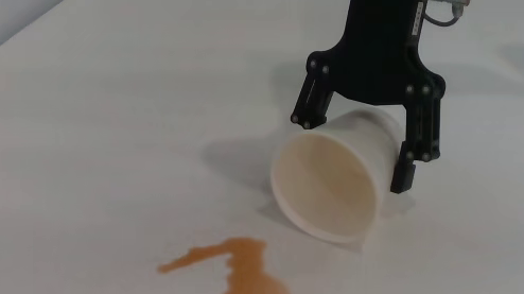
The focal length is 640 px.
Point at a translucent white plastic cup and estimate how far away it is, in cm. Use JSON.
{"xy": [330, 182], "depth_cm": 41.5}
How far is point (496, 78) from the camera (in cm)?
61.1
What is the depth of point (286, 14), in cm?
77.0
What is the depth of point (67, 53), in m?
0.67
